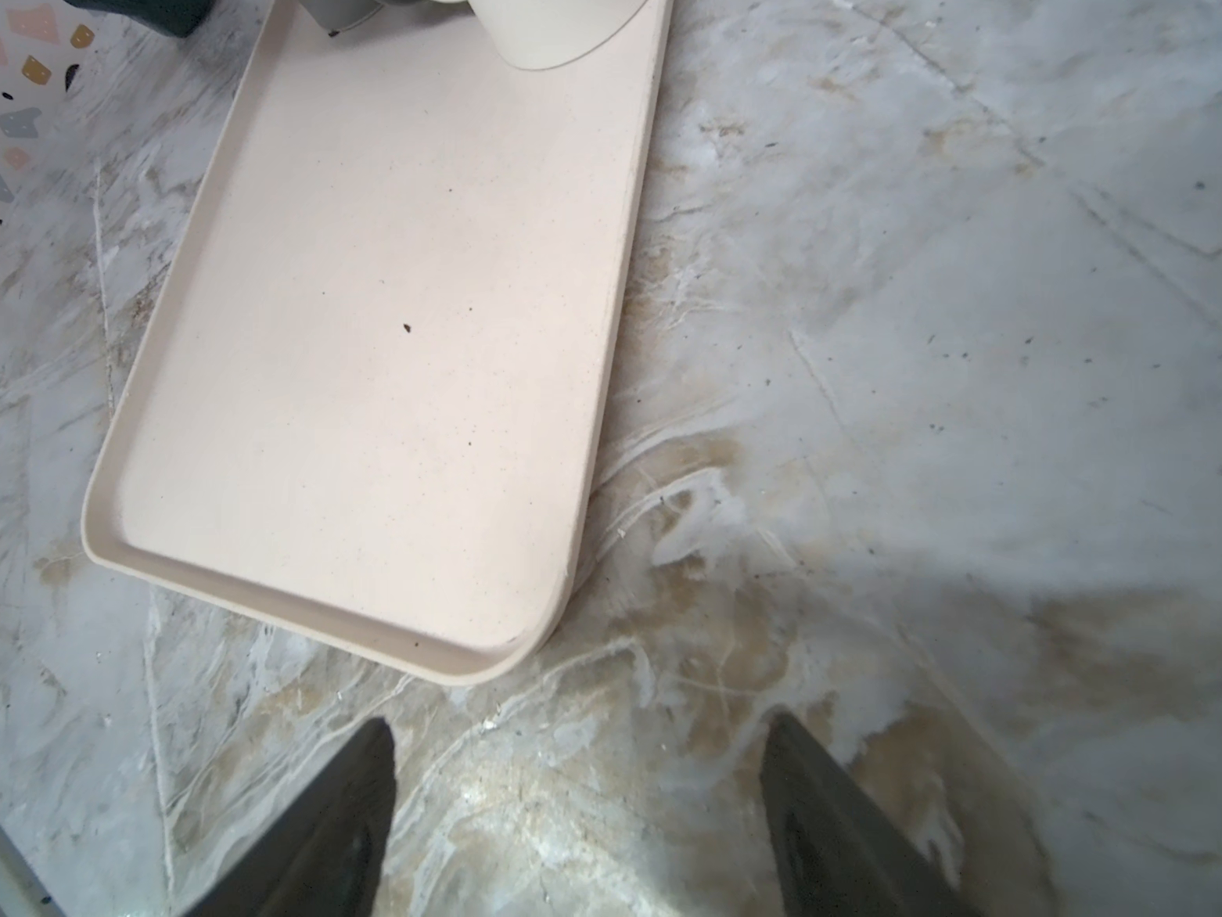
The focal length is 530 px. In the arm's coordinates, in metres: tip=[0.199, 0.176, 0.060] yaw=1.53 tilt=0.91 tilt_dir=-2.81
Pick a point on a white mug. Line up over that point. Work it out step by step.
White mug: at (551, 19)
Going straight down, the gripper lands at: (662, 720)
Offset right in the image ~ -0.023 m
Offset up in the image ~ 0.229 m
Image right, in the arm's axes = (cos(yaw), sin(yaw)) = (cos(1.53), sin(1.53)) = (0.041, 0.999)
Image up, in the arm's axes = (-sin(yaw), cos(yaw)) = (-0.999, 0.041)
Move = offset right * image right + offset up * image up = -0.023 * (0.041, 0.999) + 0.229 * (-0.999, 0.041) = (-0.230, -0.014) m
Goal = tip + move = (0.199, 0.176) + (-0.230, -0.014) = (-0.031, 0.162) m
Length of the move = sqrt((-0.230)**2 + (-0.014)**2) = 0.230 m
Lined up before moving (within 0.02 m)? 0.230 >= 0.02, so no
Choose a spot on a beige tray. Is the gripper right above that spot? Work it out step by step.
Beige tray: at (343, 475)
Going straight down, the gripper lands at: (662, 720)
Offset right in the image ~ -0.124 m
Offset up in the image ~ 0.077 m
Image right, in the arm's axes = (cos(yaw), sin(yaw)) = (cos(1.53), sin(1.53)) = (0.041, 0.999)
Image up, in the arm's axes = (-sin(yaw), cos(yaw)) = (-0.999, 0.041)
Move = offset right * image right + offset up * image up = -0.124 * (0.041, 0.999) + 0.077 * (-0.999, 0.041) = (-0.082, -0.121) m
Goal = tip + move = (0.199, 0.176) + (-0.082, -0.121) = (0.117, 0.055) m
Length of the move = sqrt((-0.082)**2 + (-0.121)**2) = 0.146 m
Lined up (within 0.02 m)? 0.146 >= 0.02, so no
